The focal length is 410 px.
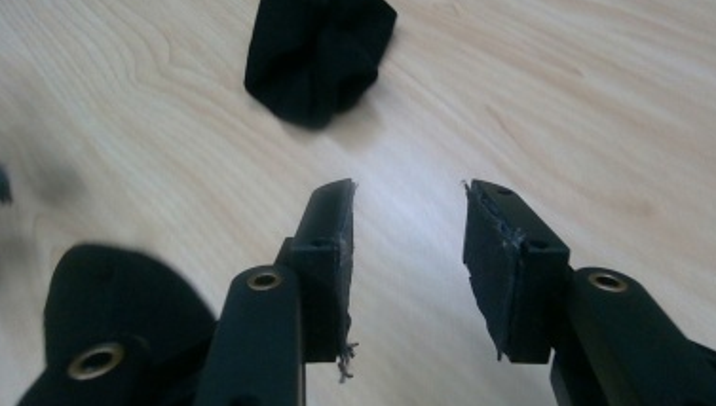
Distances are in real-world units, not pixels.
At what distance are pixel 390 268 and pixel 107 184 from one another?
171 millimetres

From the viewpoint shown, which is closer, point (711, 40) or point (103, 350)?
point (103, 350)

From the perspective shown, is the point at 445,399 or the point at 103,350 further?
the point at 445,399

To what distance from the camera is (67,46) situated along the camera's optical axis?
0.32 meters

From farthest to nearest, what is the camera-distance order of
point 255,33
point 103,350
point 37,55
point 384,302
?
point 37,55
point 255,33
point 384,302
point 103,350

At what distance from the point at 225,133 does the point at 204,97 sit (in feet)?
0.12

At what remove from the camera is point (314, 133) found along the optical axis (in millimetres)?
242

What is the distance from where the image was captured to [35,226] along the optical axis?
9.13 inches

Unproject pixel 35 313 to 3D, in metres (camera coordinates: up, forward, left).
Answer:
(-0.054, 0.205, 0.157)

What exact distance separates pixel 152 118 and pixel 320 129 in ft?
0.36

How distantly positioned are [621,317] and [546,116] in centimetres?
19.1

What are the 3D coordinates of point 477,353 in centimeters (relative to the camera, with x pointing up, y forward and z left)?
(-6.3, 17.1, -5.0)

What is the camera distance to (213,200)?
0.743 ft

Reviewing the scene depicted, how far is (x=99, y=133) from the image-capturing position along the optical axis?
263 mm

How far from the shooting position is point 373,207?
0.21 metres

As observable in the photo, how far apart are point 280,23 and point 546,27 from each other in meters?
0.17

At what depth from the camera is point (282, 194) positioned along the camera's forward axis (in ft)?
0.73

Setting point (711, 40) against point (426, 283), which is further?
point (711, 40)

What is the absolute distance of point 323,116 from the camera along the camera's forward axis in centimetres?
23.5

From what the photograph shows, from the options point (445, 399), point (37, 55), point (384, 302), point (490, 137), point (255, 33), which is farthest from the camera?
point (37, 55)

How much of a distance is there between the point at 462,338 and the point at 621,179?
4.59 inches

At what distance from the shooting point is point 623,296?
0.07m

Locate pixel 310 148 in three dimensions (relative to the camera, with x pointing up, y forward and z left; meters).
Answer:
(0.031, 0.237, 0.027)
